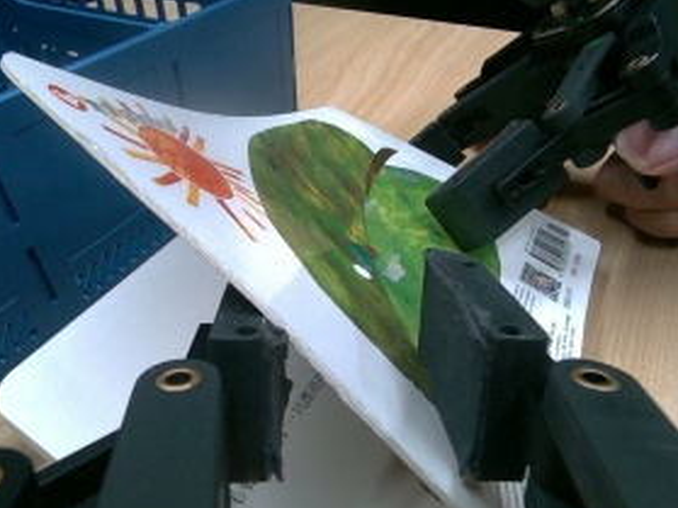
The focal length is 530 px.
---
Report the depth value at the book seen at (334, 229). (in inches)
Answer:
About 6.1 inches.
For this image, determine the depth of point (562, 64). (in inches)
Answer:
About 8.4 inches.
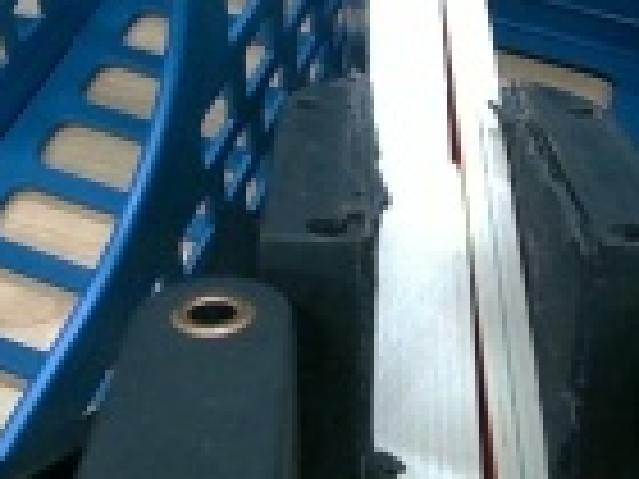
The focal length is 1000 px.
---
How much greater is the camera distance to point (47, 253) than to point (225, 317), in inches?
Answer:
About 6.6 inches.
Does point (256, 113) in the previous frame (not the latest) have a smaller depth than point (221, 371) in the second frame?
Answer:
No.
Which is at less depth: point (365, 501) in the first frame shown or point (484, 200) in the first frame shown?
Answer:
Point (365, 501) in the first frame shown.
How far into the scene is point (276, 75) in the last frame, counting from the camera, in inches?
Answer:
About 7.5 inches.
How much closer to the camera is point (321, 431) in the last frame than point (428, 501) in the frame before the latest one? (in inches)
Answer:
2.0 inches.
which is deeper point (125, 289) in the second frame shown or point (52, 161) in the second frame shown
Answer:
Point (52, 161) in the second frame shown.
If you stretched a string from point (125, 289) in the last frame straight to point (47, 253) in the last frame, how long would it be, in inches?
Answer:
About 4.1 inches.
